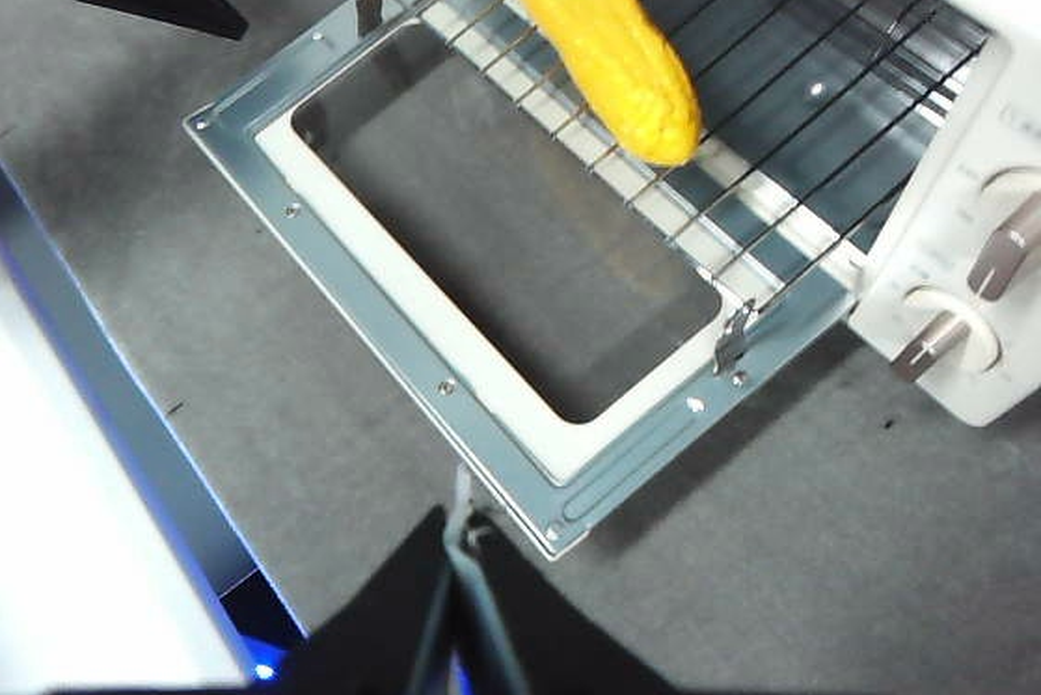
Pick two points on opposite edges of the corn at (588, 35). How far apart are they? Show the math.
Physical span ≈ 3.6 cm
Endpoints: (559, 55), (639, 1)
Span in the image = √((639 - 559)² + (55 - 1)²) = 97 px
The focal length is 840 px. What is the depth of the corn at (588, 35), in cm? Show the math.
Depth = focal length × physical span / span in the image = 840 × 3.6 / 97 = 31.2 cm
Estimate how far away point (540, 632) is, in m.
0.090
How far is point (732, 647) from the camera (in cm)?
34.3
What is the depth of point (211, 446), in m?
0.413
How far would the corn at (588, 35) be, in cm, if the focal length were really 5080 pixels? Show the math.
Depth = focal length × physical span / span in the image = 5080 × 3.6 / 97 = 188.5 cm
